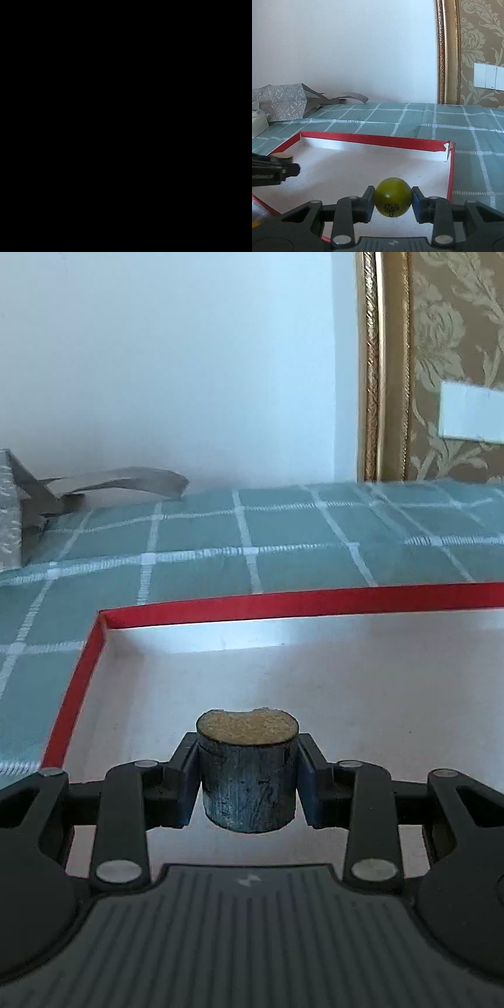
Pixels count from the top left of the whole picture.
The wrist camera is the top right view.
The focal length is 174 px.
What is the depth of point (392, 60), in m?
0.650
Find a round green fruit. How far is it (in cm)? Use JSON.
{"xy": [393, 200], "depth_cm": 12.0}
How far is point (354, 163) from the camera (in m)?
0.287
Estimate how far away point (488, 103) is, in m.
0.568
